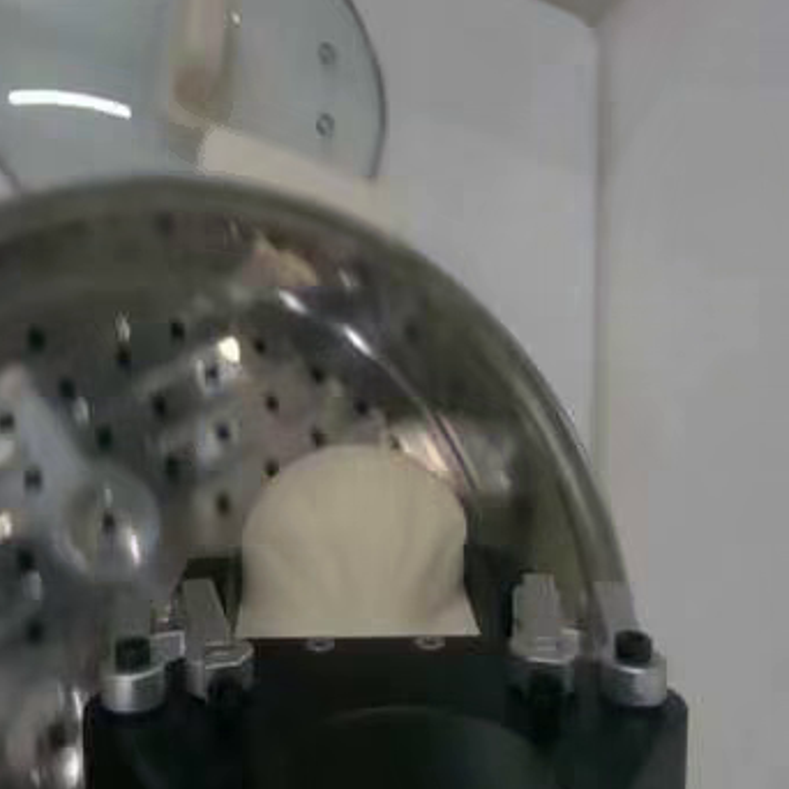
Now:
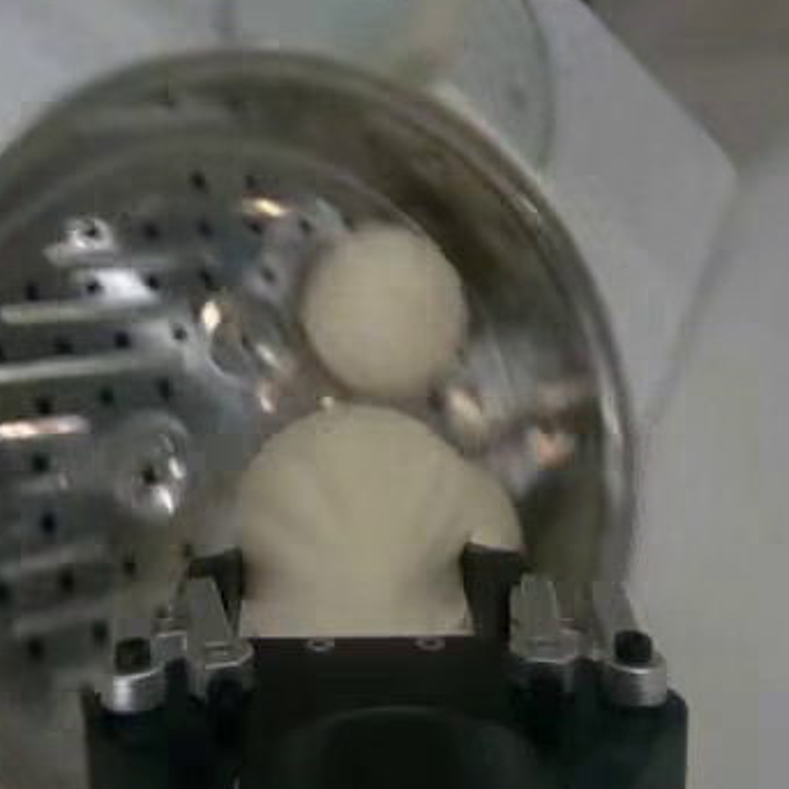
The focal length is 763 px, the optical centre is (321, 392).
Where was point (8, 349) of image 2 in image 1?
out of view
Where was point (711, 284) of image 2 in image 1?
[613, 165]
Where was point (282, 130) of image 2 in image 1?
[42, 281]
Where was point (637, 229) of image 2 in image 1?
[515, 141]
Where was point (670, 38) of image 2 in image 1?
out of view
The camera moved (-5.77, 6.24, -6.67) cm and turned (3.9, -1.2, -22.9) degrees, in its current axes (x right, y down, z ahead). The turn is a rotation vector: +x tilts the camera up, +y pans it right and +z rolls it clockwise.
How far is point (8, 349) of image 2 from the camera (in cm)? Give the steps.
Same point in image 1: out of view, so can't triangulate
Depth by eye: about 30.2 cm
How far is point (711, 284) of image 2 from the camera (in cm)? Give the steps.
Same point in image 1: (613, 165)
Lens distortion: small
Corrected for the turn = (613, 165) rotated by (-3.9, 1.2, 22.9) degrees = (683, 351)
Disparity in y = 351 - 284 = 67 px
Pixels from centre = 351 - 392 = -41 px
Depth = (focal length * move down - pixels from centre * move ahead) / disparity = (763 * 6.24 - (-41) * (-6.67)) / 67 = (4761.12 - 273.47) / 67 = 4487.65 / 67 = 67.0 cm
